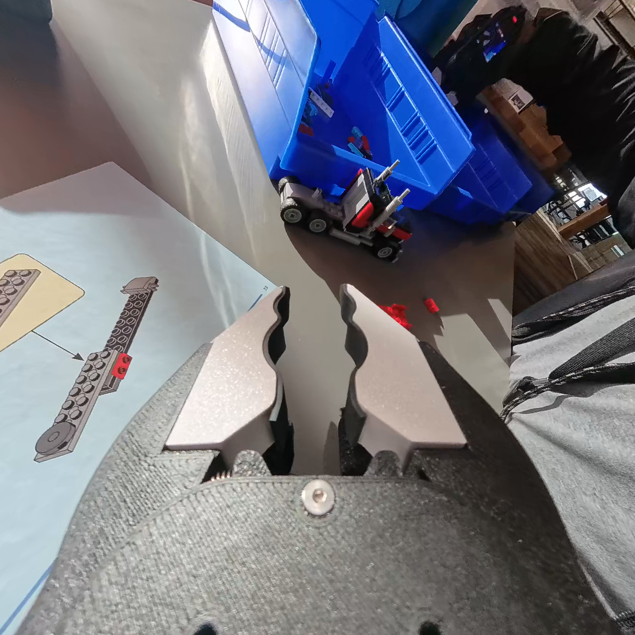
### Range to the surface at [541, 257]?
Roughly 3851 mm from the viewpoint.

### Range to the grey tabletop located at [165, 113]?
Roughly 207 mm from the viewpoint.

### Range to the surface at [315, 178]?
Roughly 235 mm from the viewpoint.

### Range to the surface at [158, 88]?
Roughly 216 mm from the viewpoint.

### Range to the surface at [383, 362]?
Roughly 86 mm from the viewpoint.

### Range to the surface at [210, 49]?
Roughly 285 mm from the viewpoint.

